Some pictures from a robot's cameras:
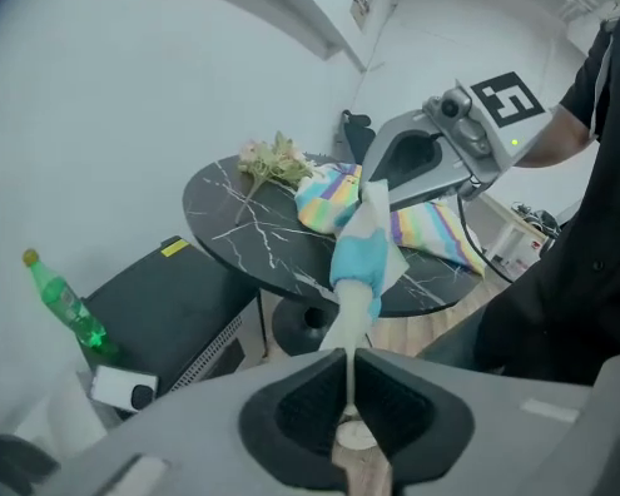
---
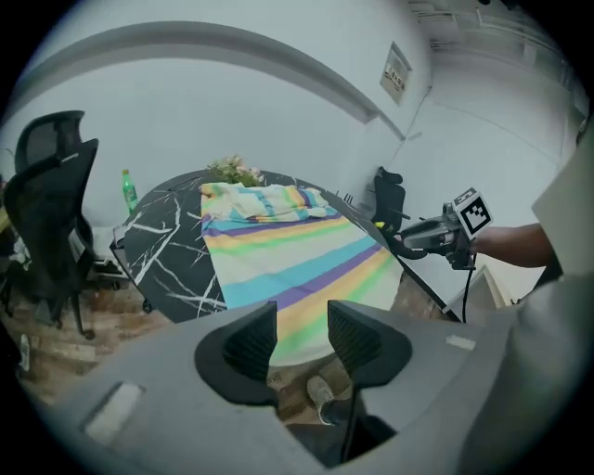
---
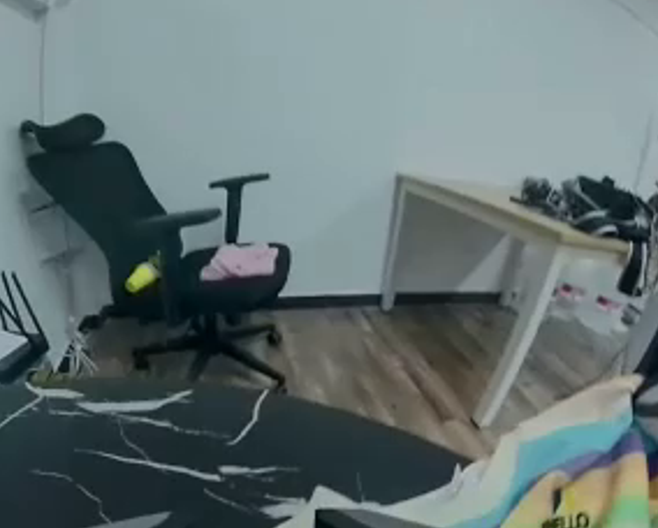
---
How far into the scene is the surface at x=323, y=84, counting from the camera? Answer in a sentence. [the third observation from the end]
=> The camera is 122.0 centimeters from the surface at x=323, y=84.
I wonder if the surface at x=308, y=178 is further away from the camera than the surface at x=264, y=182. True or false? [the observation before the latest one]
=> True.
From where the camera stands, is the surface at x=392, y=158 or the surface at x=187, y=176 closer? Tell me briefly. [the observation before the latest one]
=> Closer: the surface at x=187, y=176
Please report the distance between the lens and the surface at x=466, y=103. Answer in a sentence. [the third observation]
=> That's 181.1 centimeters.
